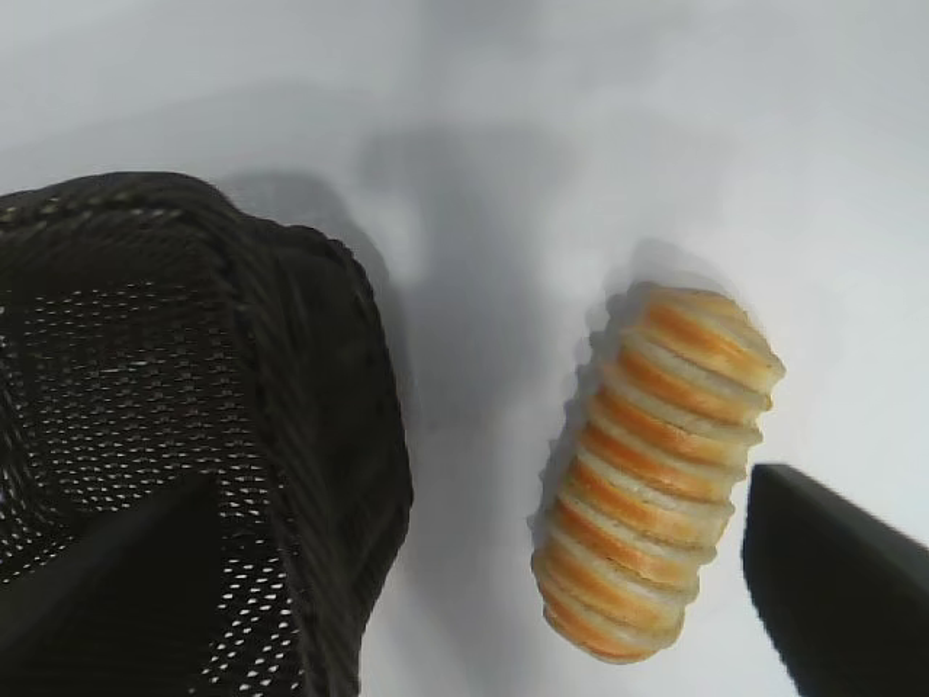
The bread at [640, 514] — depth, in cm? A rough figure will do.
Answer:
I'd estimate 26 cm.
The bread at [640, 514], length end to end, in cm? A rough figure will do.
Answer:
14 cm end to end.
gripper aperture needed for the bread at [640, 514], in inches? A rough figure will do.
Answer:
2 in
